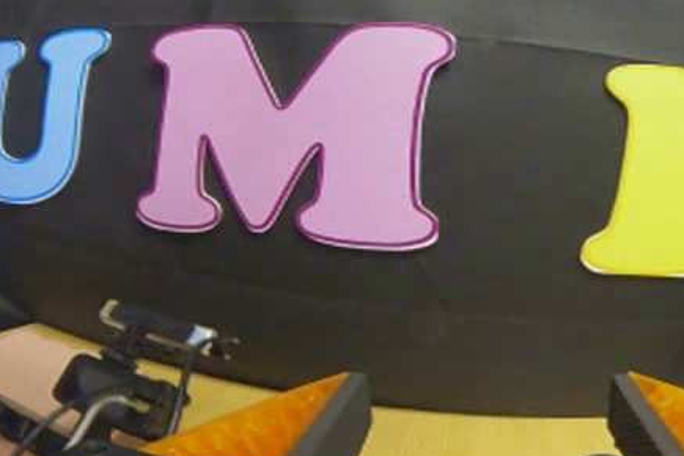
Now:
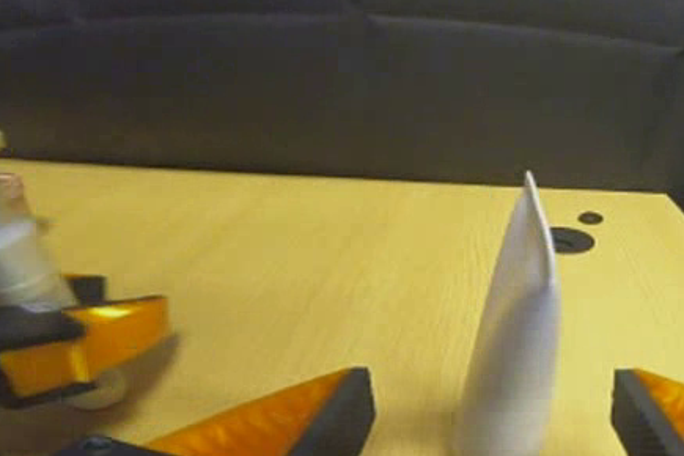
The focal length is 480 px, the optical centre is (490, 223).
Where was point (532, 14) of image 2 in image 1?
[587, 310]
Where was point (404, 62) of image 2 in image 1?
[481, 348]
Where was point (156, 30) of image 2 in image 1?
[248, 288]
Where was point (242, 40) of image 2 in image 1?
[337, 316]
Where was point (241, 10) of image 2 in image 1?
[335, 291]
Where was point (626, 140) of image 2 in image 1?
hidden
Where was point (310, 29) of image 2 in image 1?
[400, 317]
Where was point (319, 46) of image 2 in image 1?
[409, 331]
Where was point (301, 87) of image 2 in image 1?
[391, 360]
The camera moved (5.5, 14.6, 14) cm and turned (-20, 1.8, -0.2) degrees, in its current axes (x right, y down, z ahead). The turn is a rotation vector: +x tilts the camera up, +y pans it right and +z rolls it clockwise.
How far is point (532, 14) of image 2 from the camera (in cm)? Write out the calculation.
In image 1: (587, 310)
Lens distortion: too large to triangulate
Depth ≈ 40.5 cm
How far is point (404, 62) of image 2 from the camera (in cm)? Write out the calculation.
In image 1: (481, 348)
Lens distortion: too large to triangulate
Depth ≈ 43.1 cm
